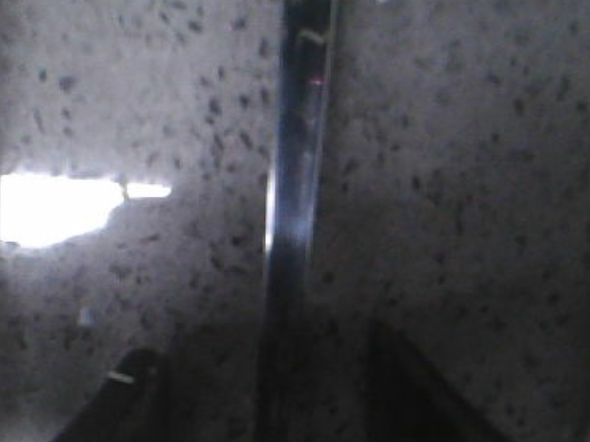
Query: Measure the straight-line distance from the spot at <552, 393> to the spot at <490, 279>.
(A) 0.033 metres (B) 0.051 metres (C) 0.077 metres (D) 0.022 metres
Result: (D)
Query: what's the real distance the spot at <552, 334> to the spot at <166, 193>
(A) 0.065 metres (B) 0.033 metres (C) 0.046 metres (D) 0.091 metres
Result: (A)
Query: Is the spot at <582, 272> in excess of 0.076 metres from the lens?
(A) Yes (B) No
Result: (A)
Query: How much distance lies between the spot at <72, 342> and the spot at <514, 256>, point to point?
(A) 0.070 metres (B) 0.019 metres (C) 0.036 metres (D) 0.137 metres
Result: (A)
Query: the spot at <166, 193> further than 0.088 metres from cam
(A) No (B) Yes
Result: (B)
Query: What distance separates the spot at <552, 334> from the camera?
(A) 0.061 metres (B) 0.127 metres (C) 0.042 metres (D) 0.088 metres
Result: (B)
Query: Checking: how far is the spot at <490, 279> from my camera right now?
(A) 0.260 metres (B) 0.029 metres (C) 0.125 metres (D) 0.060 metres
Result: (C)
